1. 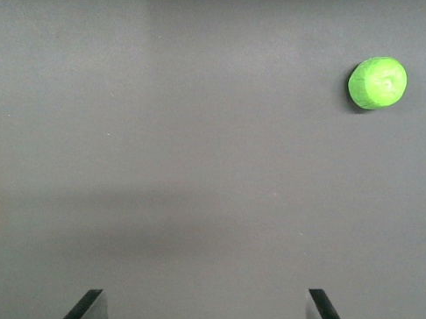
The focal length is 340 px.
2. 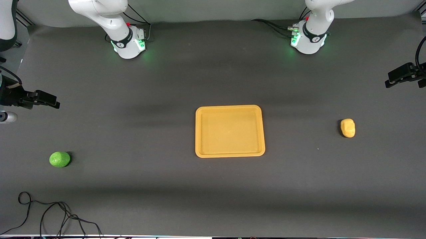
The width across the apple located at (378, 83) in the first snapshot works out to 7.8 cm.
